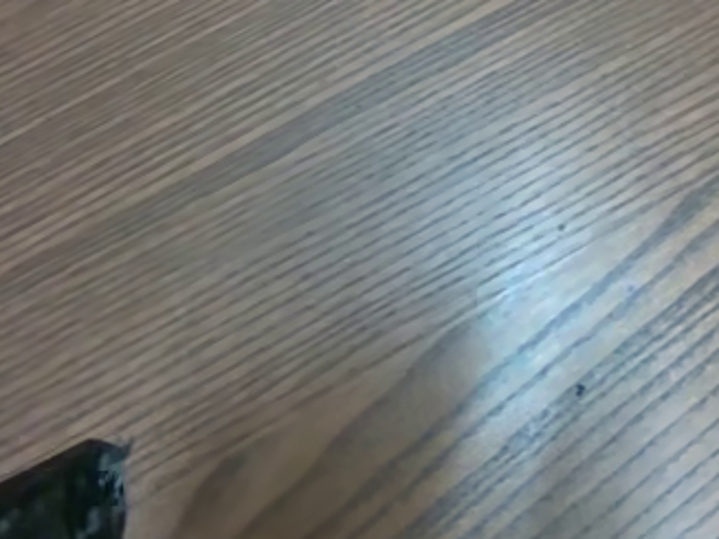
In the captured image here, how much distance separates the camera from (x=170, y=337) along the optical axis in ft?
0.830

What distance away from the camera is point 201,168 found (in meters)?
0.260

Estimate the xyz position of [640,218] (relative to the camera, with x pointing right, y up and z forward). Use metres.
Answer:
(0.098, 0.017, 0.236)

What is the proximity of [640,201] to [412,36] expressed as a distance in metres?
0.102

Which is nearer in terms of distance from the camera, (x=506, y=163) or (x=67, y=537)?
(x=67, y=537)

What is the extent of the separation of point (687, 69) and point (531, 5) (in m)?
0.062

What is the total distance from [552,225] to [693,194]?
5.1cm

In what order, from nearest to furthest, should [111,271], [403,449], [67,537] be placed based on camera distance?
1. [67,537]
2. [403,449]
3. [111,271]

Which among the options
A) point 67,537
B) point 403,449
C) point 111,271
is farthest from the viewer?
point 111,271

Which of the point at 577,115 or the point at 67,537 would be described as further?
the point at 577,115

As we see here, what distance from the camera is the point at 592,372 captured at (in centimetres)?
23.2

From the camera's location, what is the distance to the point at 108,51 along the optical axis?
0.888ft

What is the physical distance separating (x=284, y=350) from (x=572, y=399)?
97mm

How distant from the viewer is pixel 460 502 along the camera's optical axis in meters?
0.232

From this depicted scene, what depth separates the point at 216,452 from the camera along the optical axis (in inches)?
9.67

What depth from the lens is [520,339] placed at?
0.776 feet

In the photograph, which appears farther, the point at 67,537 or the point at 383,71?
the point at 383,71

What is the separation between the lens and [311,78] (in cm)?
25.9

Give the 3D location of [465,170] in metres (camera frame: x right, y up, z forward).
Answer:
(0.037, 0.035, 0.247)

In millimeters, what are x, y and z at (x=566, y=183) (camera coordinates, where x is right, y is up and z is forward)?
(72, 30, 242)

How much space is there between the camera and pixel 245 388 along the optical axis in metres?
0.247

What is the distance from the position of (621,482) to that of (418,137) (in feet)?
0.444

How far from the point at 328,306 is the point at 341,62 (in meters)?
0.088
